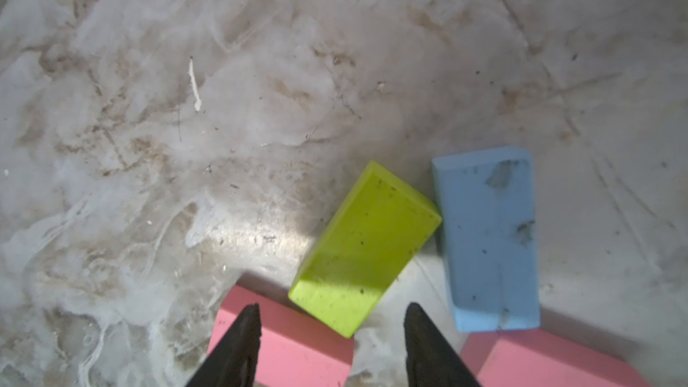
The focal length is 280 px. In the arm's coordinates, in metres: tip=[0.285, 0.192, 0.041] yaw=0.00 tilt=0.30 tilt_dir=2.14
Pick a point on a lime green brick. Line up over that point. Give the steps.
Lime green brick: pixel (366, 246)
Where the gripper would land: (341, 290)
Gap right in the picture ~ 0.009 m
Gap up in the picture ~ 0.018 m
Picture right, in the arm's axes = (cos(yaw), sin(yaw)) = (cos(0.00), sin(0.00)) = (1.000, 0.000)
Picture up, in the arm's axes = (-sin(yaw), cos(yaw)) = (0.000, 1.000)
Move = gap right * picture right + gap up * picture up = 0.009 * (1.000, 0.000) + 0.018 * (0.000, 1.000) = (0.009, 0.018) m
New position = tip + move = (0.285, 0.192) + (0.009, 0.018) = (0.294, 0.210) m
Length of the move = sqrt(0.009**2 + 0.018**2) = 0.02012 m
Already lined up (within 0.02 m)? 0.02012 >= 0.02, so no
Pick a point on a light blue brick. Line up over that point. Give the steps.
Light blue brick: pixel (487, 241)
Where the gripper would land: (341, 290)
Gap right in the picture ~ 0.050 m
Gap up in the picture ~ 0.024 m
Picture right, in the arm's axes = (cos(yaw), sin(yaw)) = (cos(0.00), sin(0.00)) = (1.000, 0.000)
Picture up, in the arm's axes = (-sin(yaw), cos(yaw)) = (0.000, 1.000)
Move = gap right * picture right + gap up * picture up = 0.050 * (1.000, 0.000) + 0.024 * (0.000, 1.000) = (0.050, 0.024) m
New position = tip + move = (0.285, 0.192) + (0.050, 0.024) = (0.335, 0.216) m
Length of the move = sqrt(0.050**2 + 0.024**2) = 0.055 m
Already lined up (within 0.02 m)? 0.055 >= 0.02, so no
